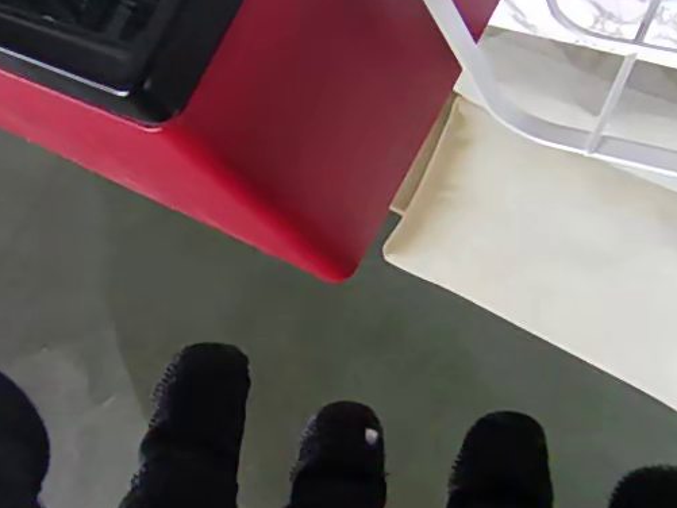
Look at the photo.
Query: Who's farther from the camera here, pixel column 562, row 443 or pixel column 253, row 334?
Result: pixel column 253, row 334
Query: Could you tell me how far apart pixel column 522, row 179 and pixel column 562, row 443 really are (mm)? Number only.
Result: 212
Query: Out of pixel column 522, row 179 and pixel column 206, row 201, which is closer in?
Result: pixel column 206, row 201
Query: depth of pixel column 376, row 396
[mm] Number only.
Result: 600
Query: dist pixel column 360, row 350 to pixel column 206, row 201 (mm)? Number only.
Result: 307
Query: How far back from the lens is pixel column 568, row 157 (mm)? Number only.
Result: 610
Query: From the camera, how far is pixel column 360, row 350 (mm)? Number only.
Result: 615
